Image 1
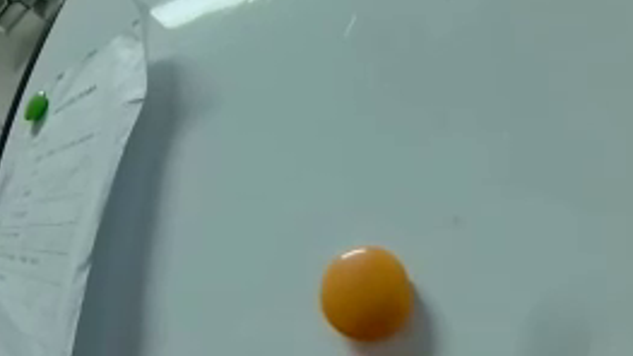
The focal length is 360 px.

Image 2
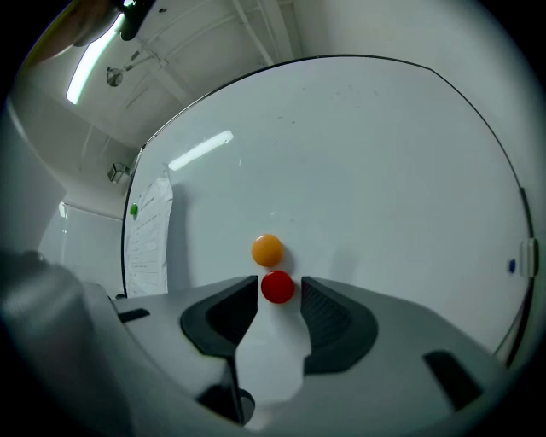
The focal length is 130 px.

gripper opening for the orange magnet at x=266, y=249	2.8cm.
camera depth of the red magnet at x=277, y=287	10.2cm.
